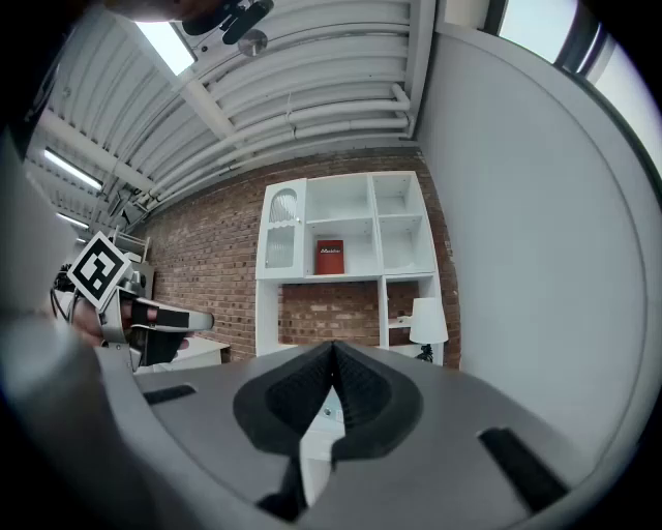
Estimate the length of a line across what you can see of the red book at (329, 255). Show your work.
Real size ≈ 22.5 cm
Opposite edges: (329, 240), (329, 274)
Size in the image = 274 - 240 = 34 px
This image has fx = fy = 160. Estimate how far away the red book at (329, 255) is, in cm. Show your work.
Distance from the camera = focal length * real size / size in the image = 160 * 22.5 / 34 = 105.9 cm
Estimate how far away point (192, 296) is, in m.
1.322
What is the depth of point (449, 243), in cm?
104.0
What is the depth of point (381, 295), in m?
0.819
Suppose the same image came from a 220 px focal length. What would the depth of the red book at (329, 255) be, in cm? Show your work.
Distance from the camera = focal length * real size / size in the image = 220 * 22.5 / 34 = 145.6 cm
